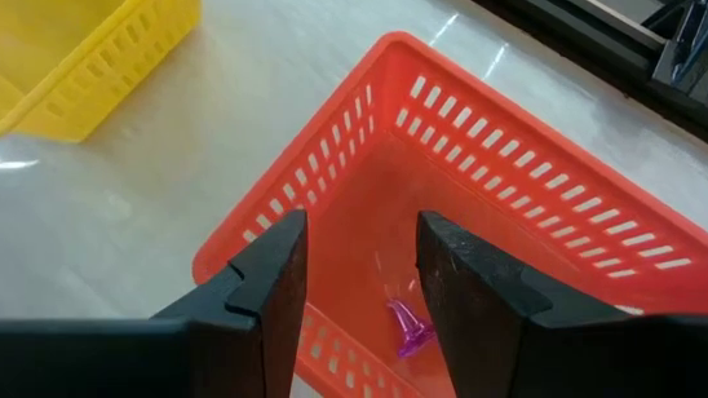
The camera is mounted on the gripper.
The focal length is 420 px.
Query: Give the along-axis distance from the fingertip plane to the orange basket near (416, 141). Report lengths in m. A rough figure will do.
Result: 0.09 m
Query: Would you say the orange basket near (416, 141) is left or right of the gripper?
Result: right
